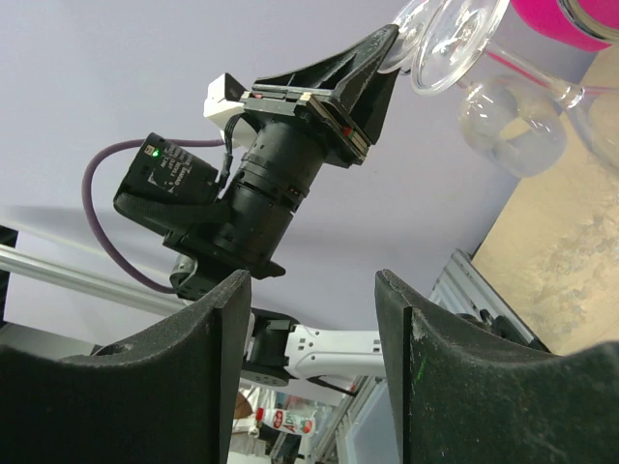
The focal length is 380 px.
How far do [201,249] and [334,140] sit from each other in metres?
0.13

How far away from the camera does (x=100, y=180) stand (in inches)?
27.95

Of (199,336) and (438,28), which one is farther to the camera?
(438,28)

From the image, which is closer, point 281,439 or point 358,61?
point 358,61

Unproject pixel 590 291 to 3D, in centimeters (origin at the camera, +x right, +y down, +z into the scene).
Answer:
(33.1, 6.5, 45.2)

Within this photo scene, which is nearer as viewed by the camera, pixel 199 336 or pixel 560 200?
pixel 199 336

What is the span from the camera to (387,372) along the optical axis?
12.4 cm

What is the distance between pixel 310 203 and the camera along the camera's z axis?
72.3 cm

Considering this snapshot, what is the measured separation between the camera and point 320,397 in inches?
44.27

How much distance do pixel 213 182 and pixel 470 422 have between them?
240 mm

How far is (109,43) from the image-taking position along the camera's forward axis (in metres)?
0.60

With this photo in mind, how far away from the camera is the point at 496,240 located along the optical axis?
651 millimetres

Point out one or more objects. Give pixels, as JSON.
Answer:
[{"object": "wine glass", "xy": [511, 126]}]

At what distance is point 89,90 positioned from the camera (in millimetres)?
633

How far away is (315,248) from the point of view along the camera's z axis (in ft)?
2.53

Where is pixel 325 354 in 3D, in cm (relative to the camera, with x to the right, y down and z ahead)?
(1.2, 14.9, 48.3)

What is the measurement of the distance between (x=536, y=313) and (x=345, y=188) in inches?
14.44

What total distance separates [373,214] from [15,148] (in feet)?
2.21
